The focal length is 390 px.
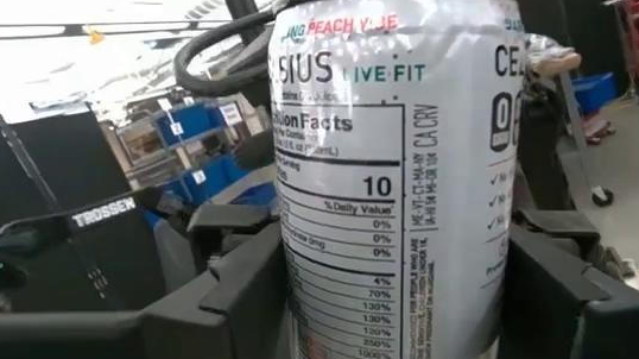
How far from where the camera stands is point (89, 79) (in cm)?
309.3

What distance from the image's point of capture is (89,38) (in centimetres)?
299.1

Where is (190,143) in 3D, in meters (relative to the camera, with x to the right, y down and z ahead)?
(-1.198, -0.339, 3.613)

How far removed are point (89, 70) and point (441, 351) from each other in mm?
3638

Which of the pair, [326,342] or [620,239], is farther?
[620,239]

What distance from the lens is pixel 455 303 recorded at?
77mm

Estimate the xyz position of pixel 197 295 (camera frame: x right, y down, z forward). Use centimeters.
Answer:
(-2.0, 1.9, 6.5)

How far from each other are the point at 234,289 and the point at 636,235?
261.9cm

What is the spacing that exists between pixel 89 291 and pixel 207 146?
225.5 centimetres

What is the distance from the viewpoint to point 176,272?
1.426 m

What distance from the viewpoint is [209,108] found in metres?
3.832

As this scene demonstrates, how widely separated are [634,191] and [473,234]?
10.096 feet

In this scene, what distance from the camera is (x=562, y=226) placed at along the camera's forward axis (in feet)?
0.572

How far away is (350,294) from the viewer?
0.079 meters

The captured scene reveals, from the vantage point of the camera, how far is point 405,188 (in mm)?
72

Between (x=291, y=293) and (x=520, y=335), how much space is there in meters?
0.051

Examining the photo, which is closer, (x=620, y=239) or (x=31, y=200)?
(x=31, y=200)

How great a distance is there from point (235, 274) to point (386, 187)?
3.3 cm

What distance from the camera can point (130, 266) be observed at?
205.5 cm

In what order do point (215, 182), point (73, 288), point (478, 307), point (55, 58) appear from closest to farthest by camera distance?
point (478, 307), point (73, 288), point (55, 58), point (215, 182)

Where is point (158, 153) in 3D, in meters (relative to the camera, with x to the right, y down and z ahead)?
(-1.449, -0.231, 3.504)

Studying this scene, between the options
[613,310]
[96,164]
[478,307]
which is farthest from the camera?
[96,164]

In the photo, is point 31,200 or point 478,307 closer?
point 478,307
